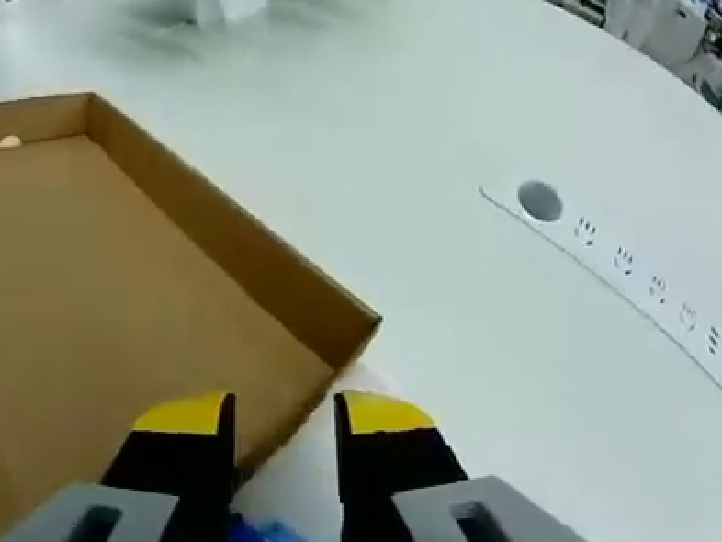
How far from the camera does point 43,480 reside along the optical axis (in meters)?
0.08

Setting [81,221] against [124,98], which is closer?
[81,221]

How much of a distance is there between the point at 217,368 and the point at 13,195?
17.8cm

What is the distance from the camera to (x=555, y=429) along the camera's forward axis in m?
0.19

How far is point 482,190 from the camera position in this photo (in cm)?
28.0

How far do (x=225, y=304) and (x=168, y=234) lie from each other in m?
0.07

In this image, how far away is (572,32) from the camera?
19.33 inches

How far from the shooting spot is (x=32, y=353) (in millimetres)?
115

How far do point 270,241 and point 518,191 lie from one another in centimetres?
19.8

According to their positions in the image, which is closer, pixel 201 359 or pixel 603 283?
pixel 201 359

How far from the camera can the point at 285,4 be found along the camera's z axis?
1.459ft

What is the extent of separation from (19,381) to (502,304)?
25.4 cm

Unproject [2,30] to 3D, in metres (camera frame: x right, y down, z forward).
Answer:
(-0.848, -0.576, 0.490)

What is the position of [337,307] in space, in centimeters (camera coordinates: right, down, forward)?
(-1.1, 1.7, 17.9)

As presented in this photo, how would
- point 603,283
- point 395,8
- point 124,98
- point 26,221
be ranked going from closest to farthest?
point 26,221 → point 603,283 → point 124,98 → point 395,8

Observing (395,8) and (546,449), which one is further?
(395,8)

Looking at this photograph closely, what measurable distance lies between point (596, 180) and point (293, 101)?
28.8cm

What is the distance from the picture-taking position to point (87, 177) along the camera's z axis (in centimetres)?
21.8

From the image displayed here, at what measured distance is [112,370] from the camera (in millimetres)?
134

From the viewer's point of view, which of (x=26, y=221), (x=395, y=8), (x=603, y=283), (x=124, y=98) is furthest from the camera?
(x=395, y=8)

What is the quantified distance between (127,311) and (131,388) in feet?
0.15

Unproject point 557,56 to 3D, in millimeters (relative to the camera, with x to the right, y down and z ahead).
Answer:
(288, -277, 425)

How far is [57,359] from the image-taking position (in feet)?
0.40
